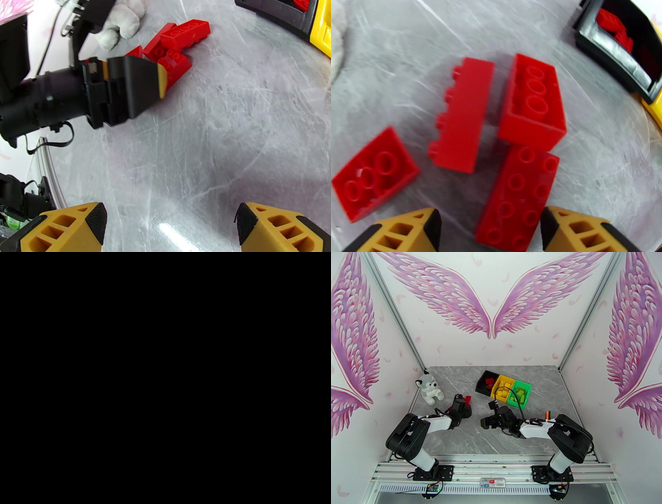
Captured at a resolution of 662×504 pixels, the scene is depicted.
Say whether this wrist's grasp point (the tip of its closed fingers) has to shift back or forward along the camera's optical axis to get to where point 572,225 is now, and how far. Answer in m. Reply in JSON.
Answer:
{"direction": "back", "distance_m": 0.022}

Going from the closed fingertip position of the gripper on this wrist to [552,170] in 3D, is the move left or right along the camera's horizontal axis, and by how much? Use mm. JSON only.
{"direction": "right", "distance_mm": 32}

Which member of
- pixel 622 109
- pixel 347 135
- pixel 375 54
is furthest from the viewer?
pixel 622 109

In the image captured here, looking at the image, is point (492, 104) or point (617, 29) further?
point (617, 29)

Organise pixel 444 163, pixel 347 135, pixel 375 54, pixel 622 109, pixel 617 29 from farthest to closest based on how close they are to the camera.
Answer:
pixel 617 29 > pixel 622 109 > pixel 375 54 > pixel 347 135 > pixel 444 163

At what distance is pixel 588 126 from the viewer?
0.13 m

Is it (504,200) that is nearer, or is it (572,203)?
(504,200)

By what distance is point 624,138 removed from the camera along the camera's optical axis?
0.453 feet

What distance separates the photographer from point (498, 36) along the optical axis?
0.14 m

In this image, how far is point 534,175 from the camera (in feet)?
0.31

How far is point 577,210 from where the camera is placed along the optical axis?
0.11 metres

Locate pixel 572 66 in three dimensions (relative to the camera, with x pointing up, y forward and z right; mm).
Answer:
(62, 149, 81)

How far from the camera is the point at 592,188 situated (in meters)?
0.12

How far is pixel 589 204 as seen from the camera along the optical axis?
0.374 feet

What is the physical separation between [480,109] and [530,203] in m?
0.06

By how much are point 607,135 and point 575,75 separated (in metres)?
0.06

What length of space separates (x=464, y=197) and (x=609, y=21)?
11.27 inches

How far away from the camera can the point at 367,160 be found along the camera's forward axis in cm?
8.1

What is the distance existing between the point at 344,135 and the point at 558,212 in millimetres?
161

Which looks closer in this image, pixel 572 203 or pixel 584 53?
pixel 572 203

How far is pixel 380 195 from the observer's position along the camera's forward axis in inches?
3.08

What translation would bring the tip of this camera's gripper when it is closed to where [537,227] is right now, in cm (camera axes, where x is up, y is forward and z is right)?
(-2.1, 1.5, 3.0)

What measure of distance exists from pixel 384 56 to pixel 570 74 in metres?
0.17

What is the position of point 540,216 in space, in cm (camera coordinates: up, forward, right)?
(-5.1, 9.1, 2.9)

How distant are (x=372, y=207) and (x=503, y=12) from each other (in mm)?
210

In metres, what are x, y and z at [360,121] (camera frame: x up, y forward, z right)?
(0.006, 0.105, -0.102)

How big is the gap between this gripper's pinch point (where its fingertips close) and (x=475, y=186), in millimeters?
25
